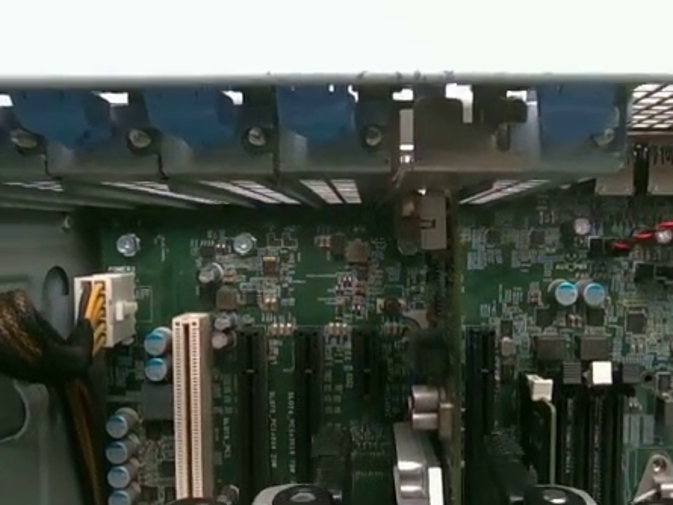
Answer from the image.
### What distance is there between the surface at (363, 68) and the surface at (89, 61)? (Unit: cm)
2.9cm

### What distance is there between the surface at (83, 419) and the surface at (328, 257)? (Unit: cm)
10.0cm

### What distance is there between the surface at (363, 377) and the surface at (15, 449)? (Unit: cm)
10.9cm

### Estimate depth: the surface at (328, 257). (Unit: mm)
215mm

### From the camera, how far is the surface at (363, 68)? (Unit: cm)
6.5cm

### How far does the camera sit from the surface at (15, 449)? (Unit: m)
0.182m

